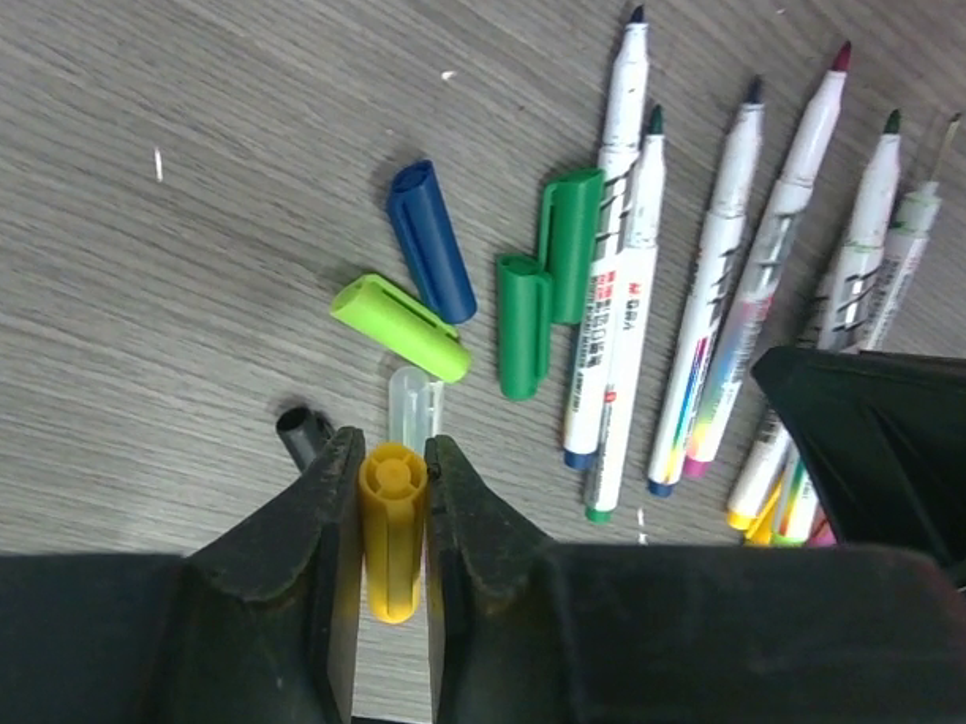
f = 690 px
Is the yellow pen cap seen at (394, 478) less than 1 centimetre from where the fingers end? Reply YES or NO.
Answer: NO
